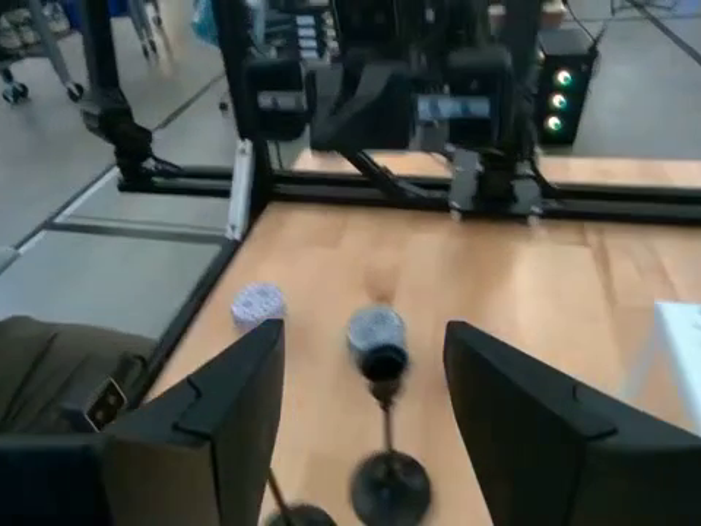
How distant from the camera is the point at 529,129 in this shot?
0.640 metres

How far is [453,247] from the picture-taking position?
65.1 centimetres

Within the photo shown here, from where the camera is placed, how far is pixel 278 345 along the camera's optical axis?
0.093 meters

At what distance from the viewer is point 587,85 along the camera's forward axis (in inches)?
94.66

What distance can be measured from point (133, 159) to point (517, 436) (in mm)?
848

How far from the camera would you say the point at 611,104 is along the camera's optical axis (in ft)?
9.753

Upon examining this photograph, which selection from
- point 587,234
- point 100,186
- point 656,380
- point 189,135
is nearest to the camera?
point 656,380

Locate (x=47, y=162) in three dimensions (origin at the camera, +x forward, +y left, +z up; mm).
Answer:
(2818, 1878, 620)

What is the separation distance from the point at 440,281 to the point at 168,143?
2749 millimetres

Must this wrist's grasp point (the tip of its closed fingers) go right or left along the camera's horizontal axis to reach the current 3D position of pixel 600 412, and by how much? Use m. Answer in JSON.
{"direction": "right", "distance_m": 0.030}

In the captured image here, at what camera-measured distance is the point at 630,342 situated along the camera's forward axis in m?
0.509

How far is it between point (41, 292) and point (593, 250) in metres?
2.009

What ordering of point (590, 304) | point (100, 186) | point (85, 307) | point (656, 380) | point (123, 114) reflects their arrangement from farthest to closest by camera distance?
point (100, 186) > point (85, 307) > point (123, 114) > point (590, 304) > point (656, 380)

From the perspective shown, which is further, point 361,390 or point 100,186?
point 100,186

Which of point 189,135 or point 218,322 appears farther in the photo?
point 189,135

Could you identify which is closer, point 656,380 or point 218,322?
point 656,380

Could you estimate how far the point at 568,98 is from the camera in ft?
8.086

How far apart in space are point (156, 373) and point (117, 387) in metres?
0.063

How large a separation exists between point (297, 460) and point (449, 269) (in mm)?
309

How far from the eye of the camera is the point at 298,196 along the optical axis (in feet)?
2.497

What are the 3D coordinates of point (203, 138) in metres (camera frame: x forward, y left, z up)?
(2.940, 0.929, 0.788)

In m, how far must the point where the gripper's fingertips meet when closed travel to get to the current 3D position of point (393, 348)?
0.200

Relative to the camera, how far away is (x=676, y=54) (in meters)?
3.496

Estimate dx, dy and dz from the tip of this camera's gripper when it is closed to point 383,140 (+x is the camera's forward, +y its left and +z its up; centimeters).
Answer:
(19.1, -1.6, 9.5)

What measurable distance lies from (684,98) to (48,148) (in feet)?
13.062

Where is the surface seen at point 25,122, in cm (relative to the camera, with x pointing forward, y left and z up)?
(337.9, 242.6, 105.2)

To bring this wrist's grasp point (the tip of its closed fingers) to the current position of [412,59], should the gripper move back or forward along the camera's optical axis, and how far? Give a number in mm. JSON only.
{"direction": "forward", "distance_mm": 201}
